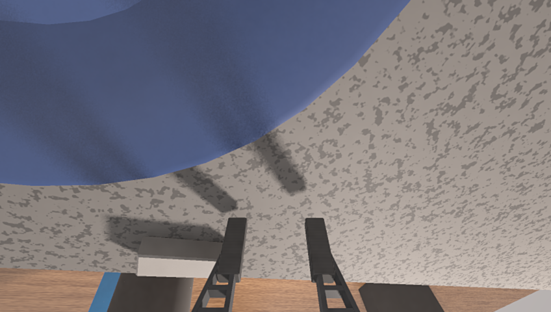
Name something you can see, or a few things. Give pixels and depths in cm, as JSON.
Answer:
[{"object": "block", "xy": [177, 257], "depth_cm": 13.5}]

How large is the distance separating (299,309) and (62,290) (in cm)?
188.9

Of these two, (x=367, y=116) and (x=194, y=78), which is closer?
(x=194, y=78)

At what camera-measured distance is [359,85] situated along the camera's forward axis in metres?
0.099

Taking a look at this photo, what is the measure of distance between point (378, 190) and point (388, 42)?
0.084 meters

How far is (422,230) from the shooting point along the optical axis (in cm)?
17.9

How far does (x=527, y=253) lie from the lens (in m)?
0.235

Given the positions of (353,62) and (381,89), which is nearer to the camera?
(353,62)

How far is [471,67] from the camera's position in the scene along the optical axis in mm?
101

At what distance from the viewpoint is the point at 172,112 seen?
80mm

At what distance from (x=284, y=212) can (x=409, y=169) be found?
7.5 cm

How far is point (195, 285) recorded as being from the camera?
5.729 feet

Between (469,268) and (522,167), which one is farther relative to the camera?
(469,268)

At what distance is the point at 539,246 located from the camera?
0.228 metres

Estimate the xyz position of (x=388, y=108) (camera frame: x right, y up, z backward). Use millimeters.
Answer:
(51, 21, -108)

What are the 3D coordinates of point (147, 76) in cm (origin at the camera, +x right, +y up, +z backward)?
(-4.0, 2.5, -7.6)

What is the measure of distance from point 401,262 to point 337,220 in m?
0.102

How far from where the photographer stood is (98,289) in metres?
1.053
